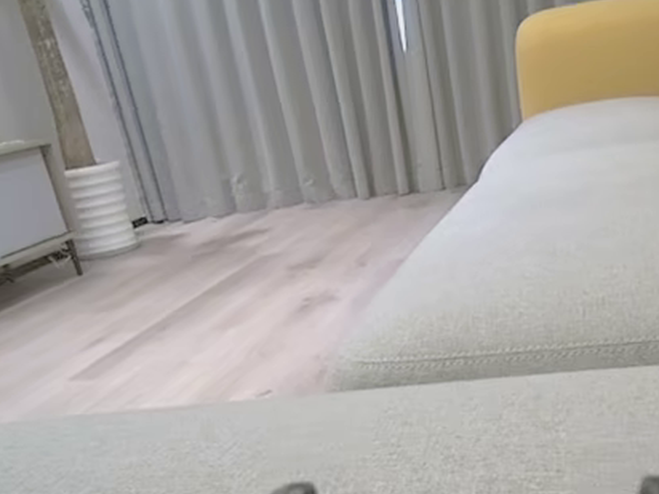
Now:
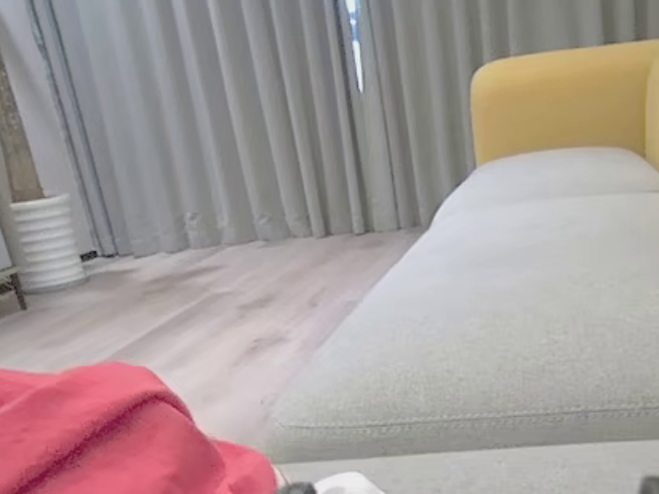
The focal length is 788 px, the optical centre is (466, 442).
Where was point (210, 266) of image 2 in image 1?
[257, 229]
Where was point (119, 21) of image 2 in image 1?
out of view
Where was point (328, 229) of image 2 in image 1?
[373, 190]
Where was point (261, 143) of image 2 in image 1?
[305, 104]
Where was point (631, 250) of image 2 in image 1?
out of view
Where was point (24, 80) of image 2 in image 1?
[73, 48]
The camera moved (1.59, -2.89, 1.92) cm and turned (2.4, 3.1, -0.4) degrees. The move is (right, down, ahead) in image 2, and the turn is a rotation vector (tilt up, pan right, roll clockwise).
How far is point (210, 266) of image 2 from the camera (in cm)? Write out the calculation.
Match in image 1: (257, 229)
Lens distortion: small
With the camera's turn undone = (257, 229) rotated by (-2.4, -3.1, 0.4) degrees = (215, 259)
Shift in y = 259 - 266 = -7 px, too small to triangulate
Depth ≈ 335.1 cm
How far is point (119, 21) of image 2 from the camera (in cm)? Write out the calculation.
Match in image 1: out of view, so can't triangulate
Depth ≈ 352.4 cm
